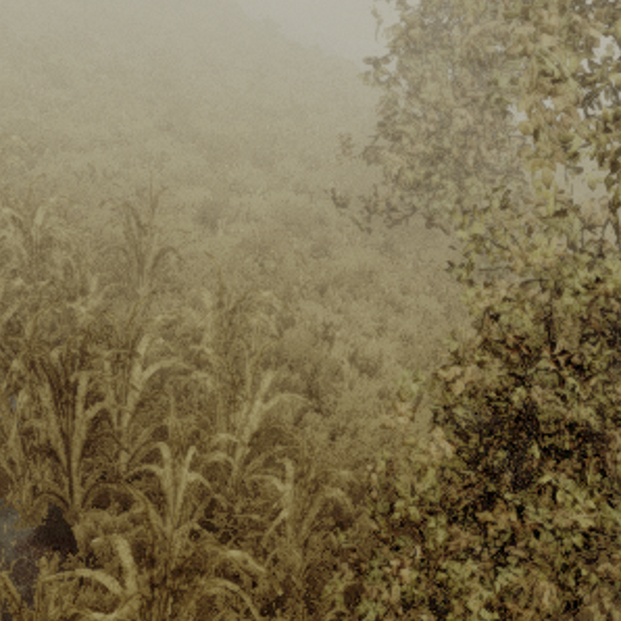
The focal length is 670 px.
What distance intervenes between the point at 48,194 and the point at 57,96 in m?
4.34

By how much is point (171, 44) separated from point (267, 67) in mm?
2453

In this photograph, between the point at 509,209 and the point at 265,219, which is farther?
the point at 265,219

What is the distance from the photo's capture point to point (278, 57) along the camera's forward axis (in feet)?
58.1

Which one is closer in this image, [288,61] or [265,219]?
[265,219]

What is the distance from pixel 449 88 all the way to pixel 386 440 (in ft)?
12.8

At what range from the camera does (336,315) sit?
7613 millimetres

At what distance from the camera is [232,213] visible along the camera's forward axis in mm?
9724

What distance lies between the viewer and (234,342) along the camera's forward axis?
20.2ft

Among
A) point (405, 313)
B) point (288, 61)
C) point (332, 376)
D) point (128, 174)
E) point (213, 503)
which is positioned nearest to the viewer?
point (213, 503)

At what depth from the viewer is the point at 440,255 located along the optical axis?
29.6 ft

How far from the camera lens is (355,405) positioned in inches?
259

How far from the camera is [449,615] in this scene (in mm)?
3697

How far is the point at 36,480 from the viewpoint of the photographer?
5.08m

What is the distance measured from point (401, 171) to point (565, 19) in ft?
12.4

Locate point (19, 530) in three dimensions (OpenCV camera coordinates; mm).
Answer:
(-2069, 1580, 5572)

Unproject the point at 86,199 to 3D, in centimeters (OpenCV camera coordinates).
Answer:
(-280, -149, 915)

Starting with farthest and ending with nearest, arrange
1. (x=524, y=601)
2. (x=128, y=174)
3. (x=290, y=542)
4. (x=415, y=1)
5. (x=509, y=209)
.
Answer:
1. (x=415, y=1)
2. (x=128, y=174)
3. (x=290, y=542)
4. (x=509, y=209)
5. (x=524, y=601)

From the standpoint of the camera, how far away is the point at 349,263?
860 centimetres

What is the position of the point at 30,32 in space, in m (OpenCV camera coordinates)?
(-5.54, -5.70, 14.17)

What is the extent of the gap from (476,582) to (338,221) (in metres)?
7.20

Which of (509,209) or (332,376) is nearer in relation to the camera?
(509,209)

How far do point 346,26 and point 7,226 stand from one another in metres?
23.6
